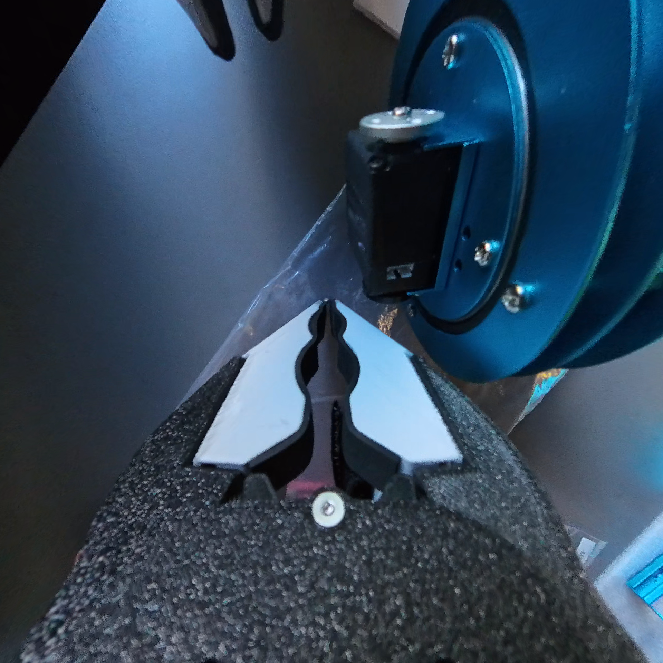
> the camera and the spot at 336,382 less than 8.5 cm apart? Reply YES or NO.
NO
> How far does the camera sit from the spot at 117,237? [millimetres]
145 mm
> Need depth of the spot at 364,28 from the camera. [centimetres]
13.5 cm
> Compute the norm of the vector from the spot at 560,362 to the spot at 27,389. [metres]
0.243 m
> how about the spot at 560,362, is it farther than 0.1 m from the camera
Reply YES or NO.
NO
